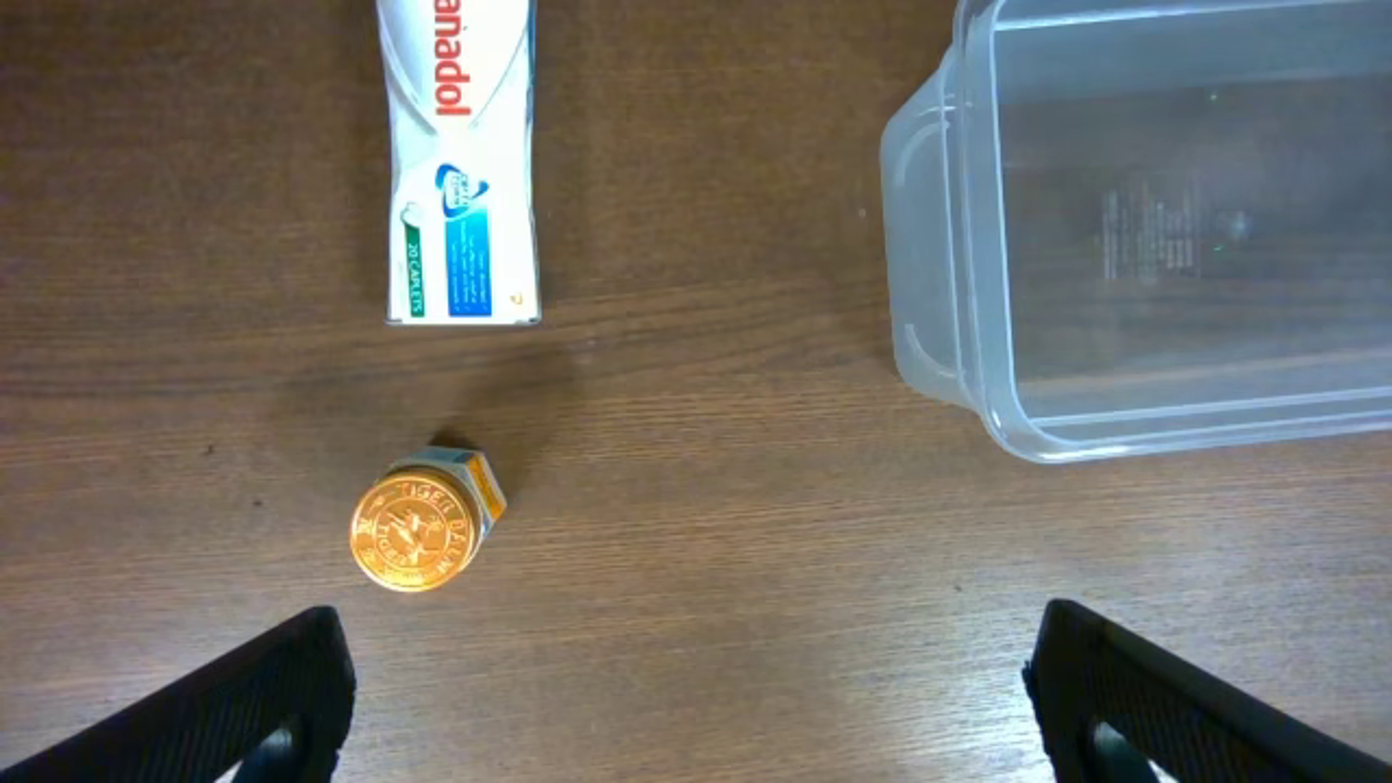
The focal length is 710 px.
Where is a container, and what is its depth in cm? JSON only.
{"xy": [1138, 151], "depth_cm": 28.5}
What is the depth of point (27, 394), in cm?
25.6
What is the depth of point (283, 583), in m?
0.270
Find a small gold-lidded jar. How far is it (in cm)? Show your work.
Position in the image: (431, 507)
Opposite edges: (384, 474), (471, 560)
Size in the image = sqrt((471 - 384)**2 + (560 - 474)**2) = 122 px
Actual size ~ 3.8 cm
Distance = focal length * actual size / size in the image = 710 * 3.8 / 122 = 22.1 cm
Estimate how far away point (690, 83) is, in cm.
26.9
